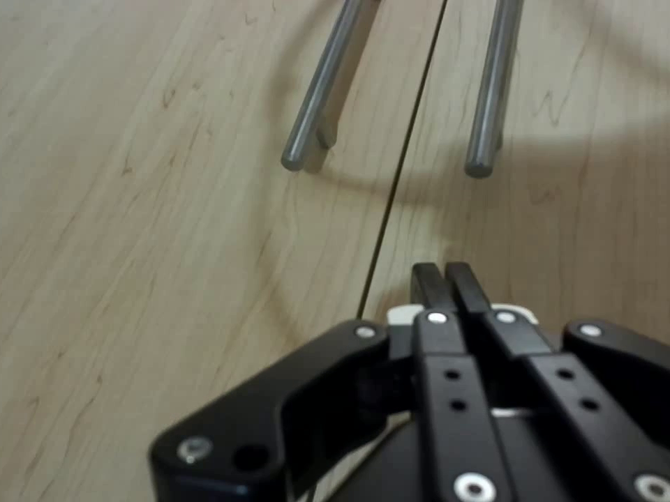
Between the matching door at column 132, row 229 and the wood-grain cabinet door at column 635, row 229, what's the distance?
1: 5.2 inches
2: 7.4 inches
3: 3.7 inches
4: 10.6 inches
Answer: 4
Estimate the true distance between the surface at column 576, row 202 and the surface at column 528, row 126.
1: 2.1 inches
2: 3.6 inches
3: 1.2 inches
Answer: 1
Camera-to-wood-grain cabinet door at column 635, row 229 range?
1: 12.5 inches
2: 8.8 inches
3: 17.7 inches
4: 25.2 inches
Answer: 2
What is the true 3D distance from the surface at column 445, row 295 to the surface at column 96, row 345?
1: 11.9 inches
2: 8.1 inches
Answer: 2
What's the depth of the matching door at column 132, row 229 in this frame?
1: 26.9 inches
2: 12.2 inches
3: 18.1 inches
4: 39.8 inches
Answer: 2
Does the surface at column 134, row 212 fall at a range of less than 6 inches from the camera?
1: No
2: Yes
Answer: 1
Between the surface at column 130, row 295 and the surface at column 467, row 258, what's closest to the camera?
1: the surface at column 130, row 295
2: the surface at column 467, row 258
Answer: 2
